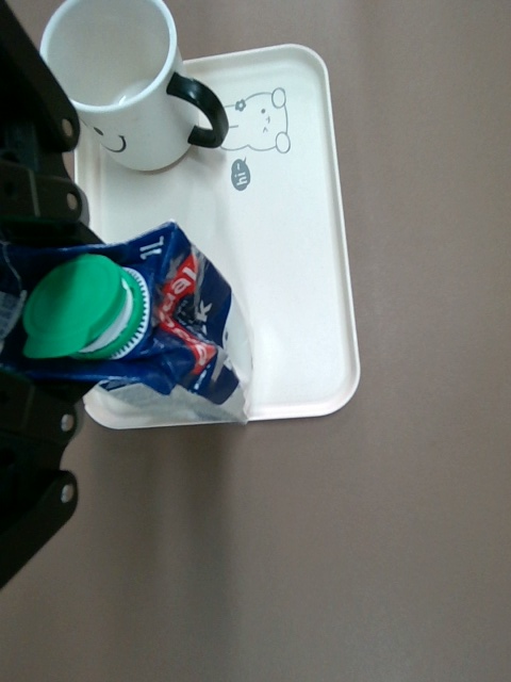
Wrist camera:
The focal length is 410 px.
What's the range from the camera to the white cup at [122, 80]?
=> 33.9 centimetres
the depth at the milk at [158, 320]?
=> 12.7 centimetres
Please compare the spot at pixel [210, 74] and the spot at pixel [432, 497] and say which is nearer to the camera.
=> the spot at pixel [432, 497]
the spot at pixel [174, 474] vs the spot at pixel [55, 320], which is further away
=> the spot at pixel [174, 474]
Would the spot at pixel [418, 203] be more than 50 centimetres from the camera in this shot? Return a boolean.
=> false
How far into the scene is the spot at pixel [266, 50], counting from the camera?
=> 34.7 centimetres
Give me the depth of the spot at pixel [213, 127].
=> 30.3 centimetres
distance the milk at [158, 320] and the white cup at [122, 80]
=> 31.0 centimetres
